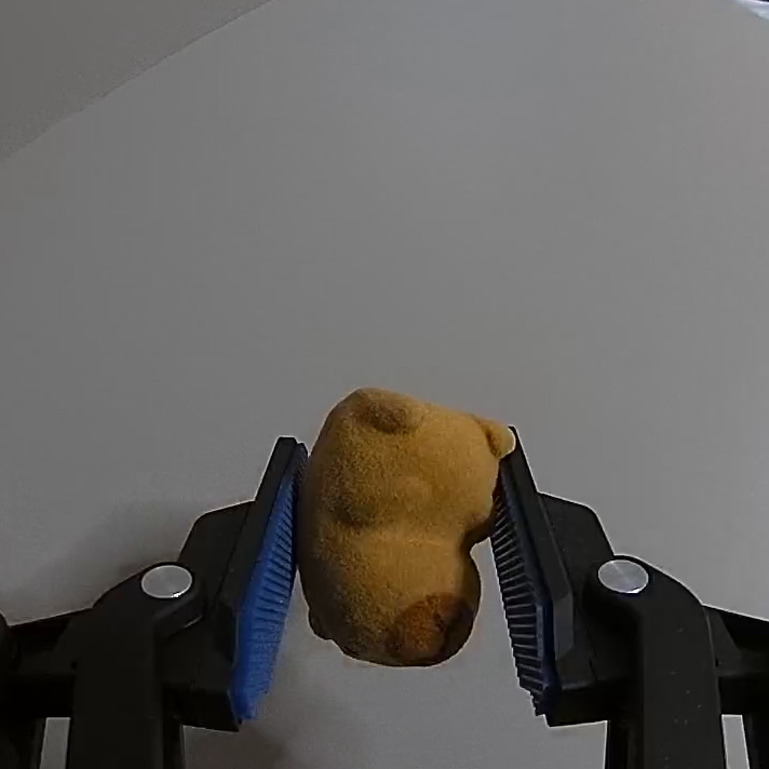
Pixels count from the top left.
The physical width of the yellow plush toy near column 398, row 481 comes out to 0.027m.
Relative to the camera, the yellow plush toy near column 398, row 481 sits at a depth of 0.095m.
